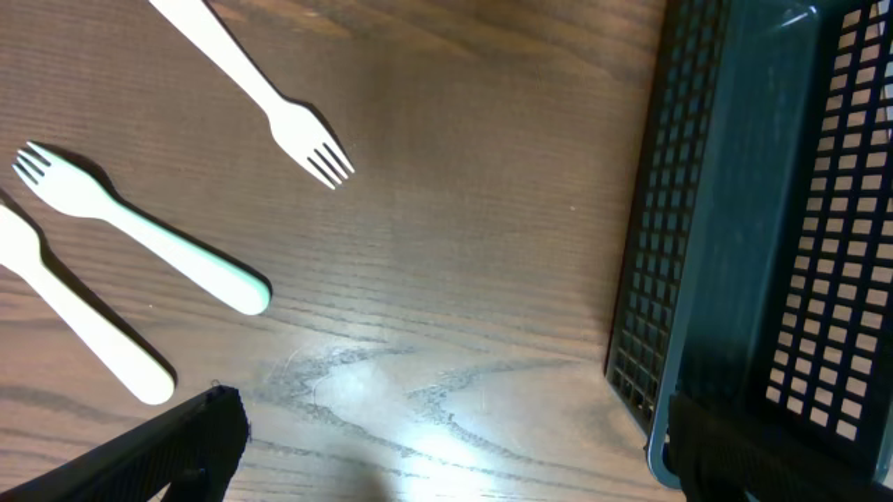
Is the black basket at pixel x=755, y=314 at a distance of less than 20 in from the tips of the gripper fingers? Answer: yes
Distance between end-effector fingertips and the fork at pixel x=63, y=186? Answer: 10.8 in in a straight line.
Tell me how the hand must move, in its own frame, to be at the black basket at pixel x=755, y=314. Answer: Go 8.1 in right, 3.9 in down and 7.2 in forward.
